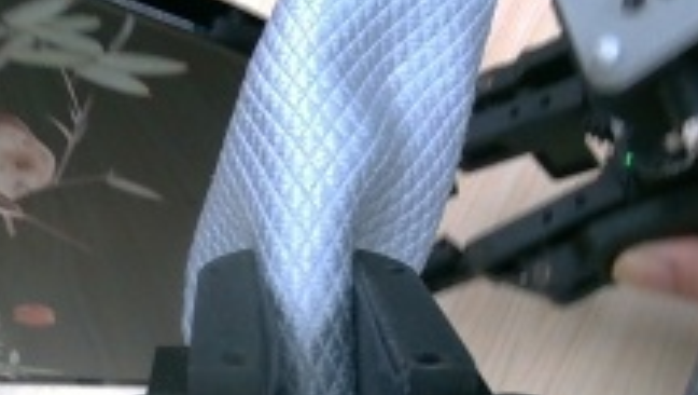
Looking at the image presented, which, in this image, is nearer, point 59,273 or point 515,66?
point 59,273

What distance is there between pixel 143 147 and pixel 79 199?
31 millimetres

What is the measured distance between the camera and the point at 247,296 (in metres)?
0.082

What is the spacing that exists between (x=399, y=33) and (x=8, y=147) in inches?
4.03

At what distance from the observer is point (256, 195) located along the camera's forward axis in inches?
3.57

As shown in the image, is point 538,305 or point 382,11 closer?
point 382,11

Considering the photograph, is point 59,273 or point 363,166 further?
point 59,273

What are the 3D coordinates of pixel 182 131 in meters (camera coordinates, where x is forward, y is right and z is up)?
(0.157, -0.038, 0.015)

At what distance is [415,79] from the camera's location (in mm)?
107

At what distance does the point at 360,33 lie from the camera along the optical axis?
0.101 metres

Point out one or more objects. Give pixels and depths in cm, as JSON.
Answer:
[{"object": "grey quilted cloth", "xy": [340, 182], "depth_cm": 9.3}]

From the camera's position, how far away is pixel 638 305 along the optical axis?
354 millimetres

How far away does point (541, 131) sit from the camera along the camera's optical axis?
0.812 ft

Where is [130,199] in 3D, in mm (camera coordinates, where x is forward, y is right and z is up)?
(180, -58, 0)

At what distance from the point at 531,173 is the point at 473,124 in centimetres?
13.2

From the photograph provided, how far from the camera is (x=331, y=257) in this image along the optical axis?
89 mm

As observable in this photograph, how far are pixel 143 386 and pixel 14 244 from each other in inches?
5.63

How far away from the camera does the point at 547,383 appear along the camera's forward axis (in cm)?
33.4
